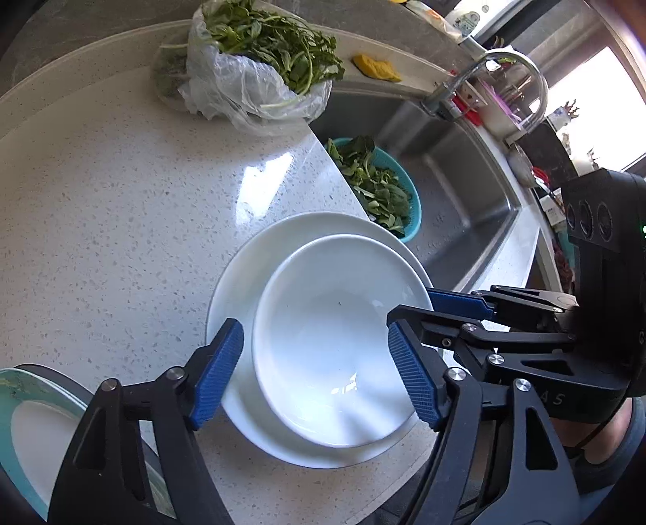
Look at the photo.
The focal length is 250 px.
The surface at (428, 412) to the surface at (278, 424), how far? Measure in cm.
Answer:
It comes to 6.7 centimeters.
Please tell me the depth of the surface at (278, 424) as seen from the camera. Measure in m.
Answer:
0.094 meters or so.
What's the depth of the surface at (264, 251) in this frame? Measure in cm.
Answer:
It's roughly 11.6 centimeters from the lens.
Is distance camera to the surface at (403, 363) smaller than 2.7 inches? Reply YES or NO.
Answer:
NO.
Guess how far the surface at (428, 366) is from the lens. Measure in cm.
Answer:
Approximately 7.4 centimeters.
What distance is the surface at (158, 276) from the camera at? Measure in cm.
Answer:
It's 14.8 centimeters away.
